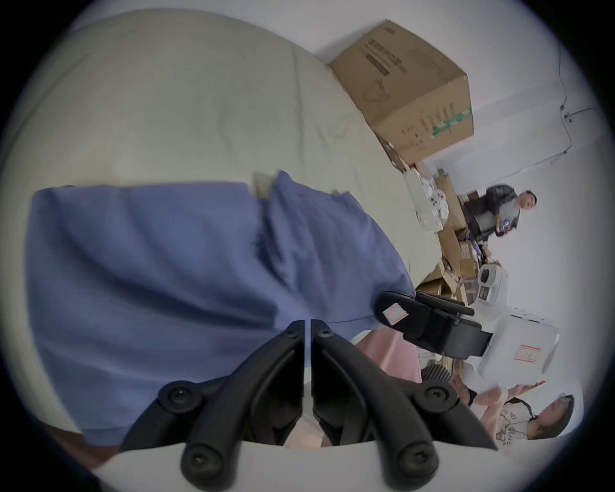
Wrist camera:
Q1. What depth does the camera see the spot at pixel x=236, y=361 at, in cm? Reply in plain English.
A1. The camera sees the spot at pixel x=236, y=361 at a depth of 12.4 cm.

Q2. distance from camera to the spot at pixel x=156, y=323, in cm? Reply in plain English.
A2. From where the picture was taken, the spot at pixel x=156, y=323 is about 9.4 cm away.

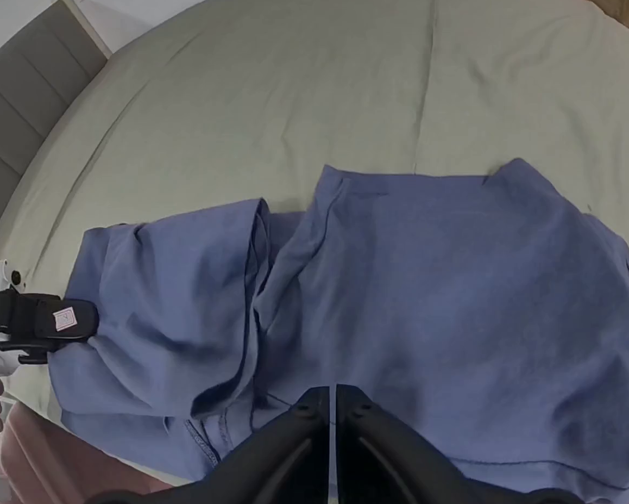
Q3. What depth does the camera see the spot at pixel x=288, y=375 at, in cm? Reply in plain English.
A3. The camera sees the spot at pixel x=288, y=375 at a depth of 16.7 cm.

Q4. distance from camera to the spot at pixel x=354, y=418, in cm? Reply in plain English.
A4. From where the picture was taken, the spot at pixel x=354, y=418 is about 7.9 cm away.

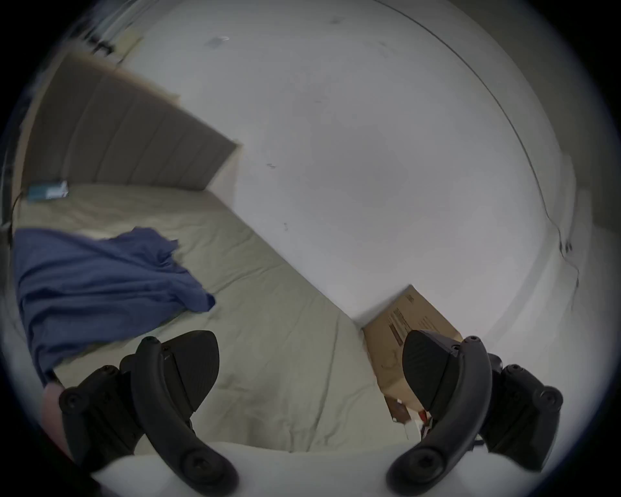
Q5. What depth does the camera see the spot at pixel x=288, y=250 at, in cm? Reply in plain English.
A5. The camera sees the spot at pixel x=288, y=250 at a depth of 119.4 cm.

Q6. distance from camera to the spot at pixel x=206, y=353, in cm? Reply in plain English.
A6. From where the picture was taken, the spot at pixel x=206, y=353 is about 7.2 cm away.

